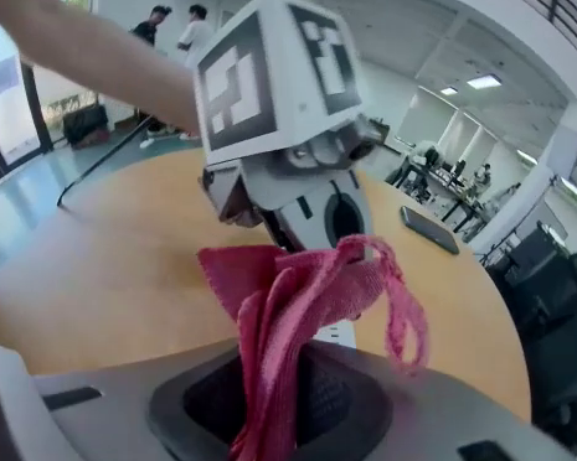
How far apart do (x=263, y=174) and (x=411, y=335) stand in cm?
26.4

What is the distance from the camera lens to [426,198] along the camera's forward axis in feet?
6.915

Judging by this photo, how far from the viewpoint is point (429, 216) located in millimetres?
478

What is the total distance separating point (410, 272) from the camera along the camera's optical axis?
0.296 metres

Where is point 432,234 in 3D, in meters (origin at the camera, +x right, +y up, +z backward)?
(0.342, -0.006, -0.394)

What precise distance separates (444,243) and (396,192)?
0.203 meters

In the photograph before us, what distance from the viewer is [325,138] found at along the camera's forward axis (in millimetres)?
108

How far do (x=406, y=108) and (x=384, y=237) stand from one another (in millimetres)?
5897

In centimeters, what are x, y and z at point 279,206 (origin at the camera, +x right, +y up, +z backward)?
(-0.5, 1.4, -11.2)

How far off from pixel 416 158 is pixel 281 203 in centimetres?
247.9

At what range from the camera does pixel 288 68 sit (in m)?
0.075

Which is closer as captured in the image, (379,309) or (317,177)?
(317,177)

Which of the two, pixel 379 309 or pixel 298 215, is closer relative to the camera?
pixel 298 215

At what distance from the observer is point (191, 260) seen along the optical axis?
0.710 ft

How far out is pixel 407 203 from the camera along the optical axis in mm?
489

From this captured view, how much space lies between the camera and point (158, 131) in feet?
7.729

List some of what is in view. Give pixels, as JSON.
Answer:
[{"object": "pink cloth", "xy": [295, 291]}]
